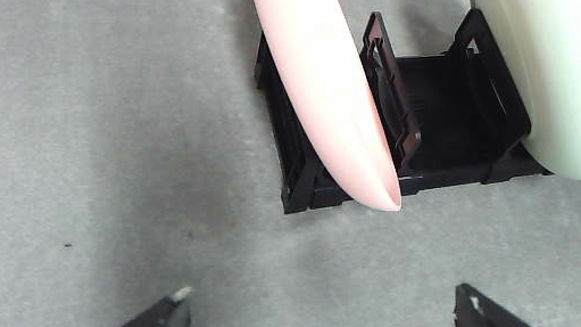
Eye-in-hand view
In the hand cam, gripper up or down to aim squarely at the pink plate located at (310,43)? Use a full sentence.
Head up to aim at the pink plate located at (310,43).

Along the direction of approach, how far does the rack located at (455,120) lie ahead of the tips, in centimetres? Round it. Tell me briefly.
Close to 31 cm.

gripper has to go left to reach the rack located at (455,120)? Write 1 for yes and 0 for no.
0

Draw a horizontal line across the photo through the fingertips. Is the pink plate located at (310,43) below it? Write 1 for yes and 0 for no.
0.

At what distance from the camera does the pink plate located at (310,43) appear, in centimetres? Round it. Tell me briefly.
The pink plate located at (310,43) sits about 24 cm away.

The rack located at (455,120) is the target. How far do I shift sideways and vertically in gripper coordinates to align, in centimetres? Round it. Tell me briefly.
Move 11 cm to the right and 3 cm down.

